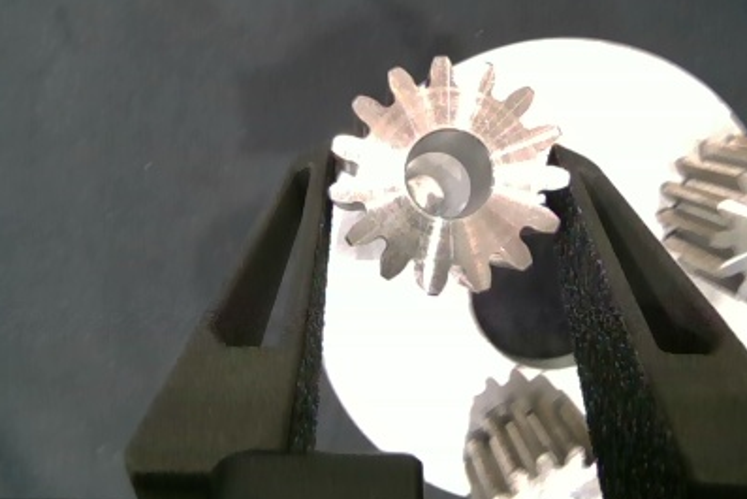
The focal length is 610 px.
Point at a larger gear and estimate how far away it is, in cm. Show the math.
Location: (448, 177)
Edges: (335, 153), (543, 197)
Size in the image = sqrt((543 - 335)**2 + (197 - 153)**2) = 213 px
Real size ~ 3.8 cm
Distance = focal length * real size / size in the image = 610 * 3.8 / 213 = 10.9 cm
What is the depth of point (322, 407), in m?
0.18
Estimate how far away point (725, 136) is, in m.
0.17
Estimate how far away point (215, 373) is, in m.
0.07
